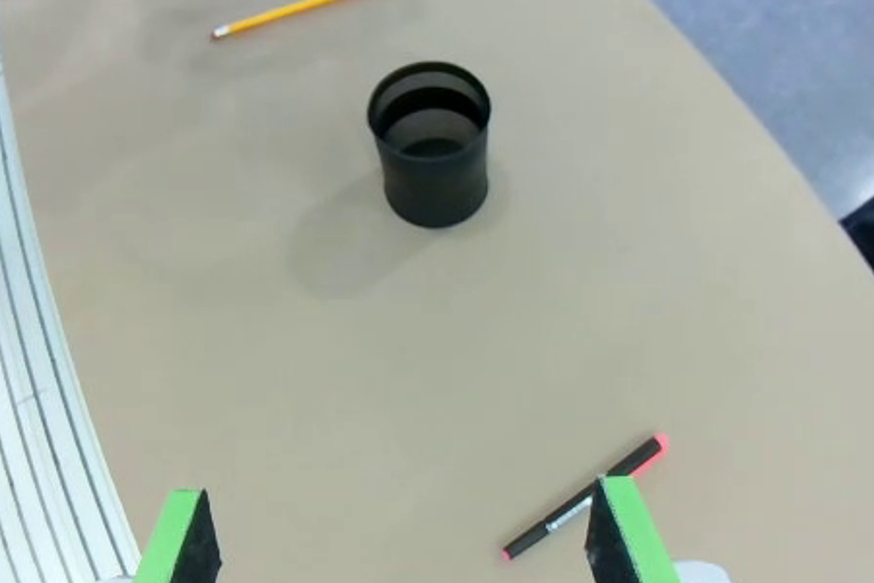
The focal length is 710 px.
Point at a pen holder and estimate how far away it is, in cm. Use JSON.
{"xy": [432, 107], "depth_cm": 51.2}
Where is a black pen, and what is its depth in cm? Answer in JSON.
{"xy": [643, 457], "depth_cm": 44.8}
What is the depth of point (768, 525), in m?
0.43
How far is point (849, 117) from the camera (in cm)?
160.6
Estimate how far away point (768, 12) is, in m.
1.76
